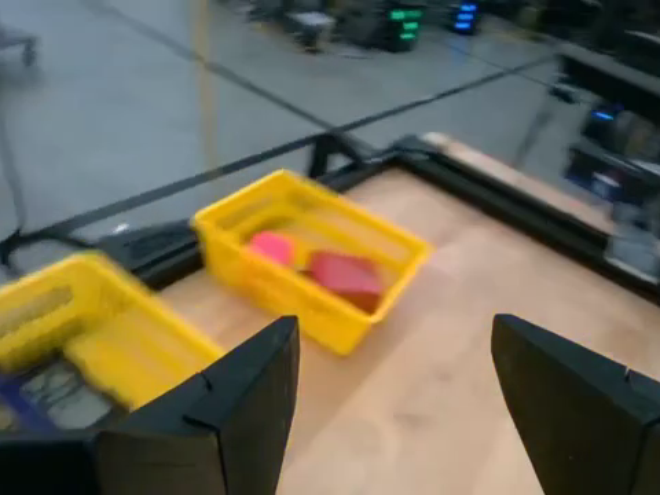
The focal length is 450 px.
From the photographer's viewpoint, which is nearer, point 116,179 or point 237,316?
point 237,316

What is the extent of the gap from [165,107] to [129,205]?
983 millimetres

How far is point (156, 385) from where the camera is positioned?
0.267 metres

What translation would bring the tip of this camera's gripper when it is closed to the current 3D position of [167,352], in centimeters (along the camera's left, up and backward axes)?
(10.8, -4.0, -15.0)

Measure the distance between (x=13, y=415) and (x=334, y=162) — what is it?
0.446m

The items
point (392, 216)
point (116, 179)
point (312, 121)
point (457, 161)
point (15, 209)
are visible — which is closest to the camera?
point (392, 216)

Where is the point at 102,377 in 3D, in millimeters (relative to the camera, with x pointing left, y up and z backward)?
(132, -76, -265)

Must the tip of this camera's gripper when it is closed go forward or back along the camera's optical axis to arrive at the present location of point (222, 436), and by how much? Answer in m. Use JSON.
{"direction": "back", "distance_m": 0.048}

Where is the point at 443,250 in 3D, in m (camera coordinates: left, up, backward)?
(-0.117, -0.004, -0.452)

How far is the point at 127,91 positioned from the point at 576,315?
9.021 ft

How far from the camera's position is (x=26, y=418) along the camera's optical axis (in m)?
0.219

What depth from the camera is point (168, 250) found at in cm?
34.8

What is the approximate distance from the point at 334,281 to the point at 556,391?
0.264 m

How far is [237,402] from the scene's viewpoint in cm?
6.6

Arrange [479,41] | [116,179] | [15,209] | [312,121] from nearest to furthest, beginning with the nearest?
1. [15,209]
2. [116,179]
3. [312,121]
4. [479,41]

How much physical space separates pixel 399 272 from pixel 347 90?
3194mm

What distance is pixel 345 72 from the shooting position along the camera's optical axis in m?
3.690

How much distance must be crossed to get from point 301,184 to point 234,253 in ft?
0.343

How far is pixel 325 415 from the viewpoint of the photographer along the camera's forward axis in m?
0.281

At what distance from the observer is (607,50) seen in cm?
83.0

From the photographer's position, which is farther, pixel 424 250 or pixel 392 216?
pixel 392 216

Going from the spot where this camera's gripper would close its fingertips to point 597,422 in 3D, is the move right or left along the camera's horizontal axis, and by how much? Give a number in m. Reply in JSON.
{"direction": "right", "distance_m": 0.024}

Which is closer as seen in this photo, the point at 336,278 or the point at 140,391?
the point at 140,391

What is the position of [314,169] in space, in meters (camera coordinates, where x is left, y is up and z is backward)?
(0.019, 0.095, -0.552)

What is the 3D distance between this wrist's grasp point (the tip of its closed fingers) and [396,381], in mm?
218

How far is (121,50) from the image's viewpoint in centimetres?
307.7

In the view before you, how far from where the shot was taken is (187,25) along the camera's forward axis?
3.832 meters
